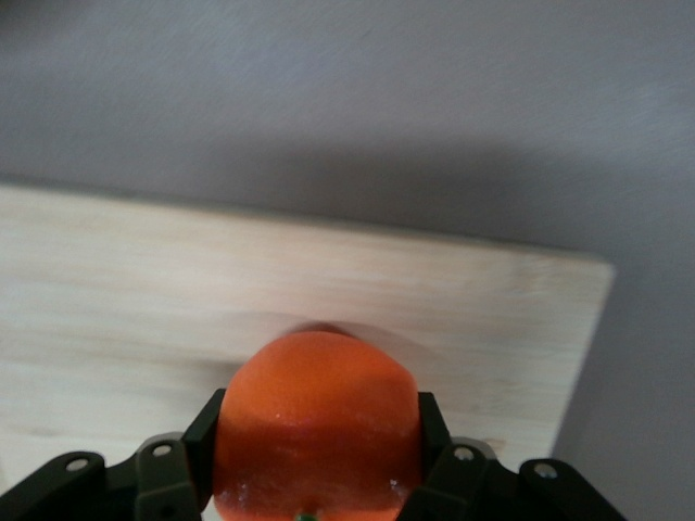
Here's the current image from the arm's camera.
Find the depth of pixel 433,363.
Somewhere near 17.1 cm.
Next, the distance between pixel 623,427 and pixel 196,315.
About 20.0 cm.
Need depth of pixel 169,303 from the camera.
Pixel 169,303 sits about 16.3 cm away.
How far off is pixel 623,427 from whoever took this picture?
Maybe 19.7 cm.
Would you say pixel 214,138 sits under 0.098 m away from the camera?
No.
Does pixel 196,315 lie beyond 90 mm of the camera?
Yes.
